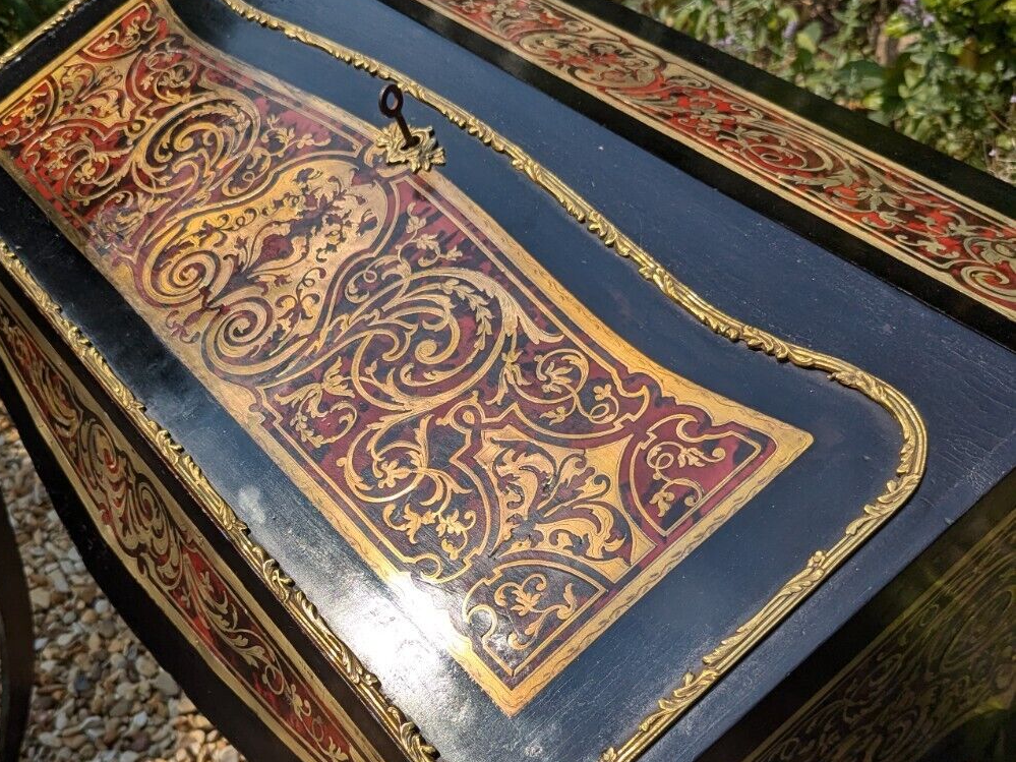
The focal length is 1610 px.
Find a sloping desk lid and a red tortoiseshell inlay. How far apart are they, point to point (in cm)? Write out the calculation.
Sloping desk lid: pixel (420, 384), depth ~ 84.0 cm
Red tortoiseshell inlay: pixel (384, 346), depth ~ 86.2 cm
Difference across the image ~ 2.9 cm
Depth difference = 86.2 - 84.0 = 2.2 cm
Distance = sqrt(difference across the image**2 + depth difference**2) = sqrt(2.9**2 + 2.2**2) = 3.6 cm
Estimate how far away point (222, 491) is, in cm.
82.8
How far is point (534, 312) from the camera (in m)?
0.849
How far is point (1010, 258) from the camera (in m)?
0.846
